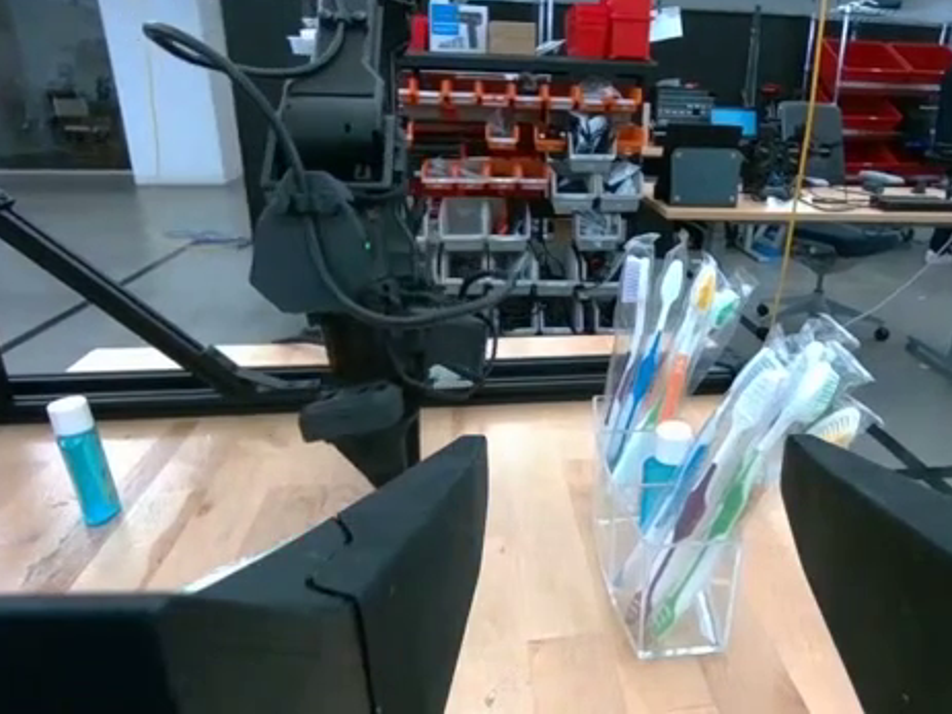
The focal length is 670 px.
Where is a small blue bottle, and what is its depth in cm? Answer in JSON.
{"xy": [66, 412], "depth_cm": 44.4}
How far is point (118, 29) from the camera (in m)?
4.548
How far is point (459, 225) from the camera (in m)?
2.199
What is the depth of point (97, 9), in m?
4.538
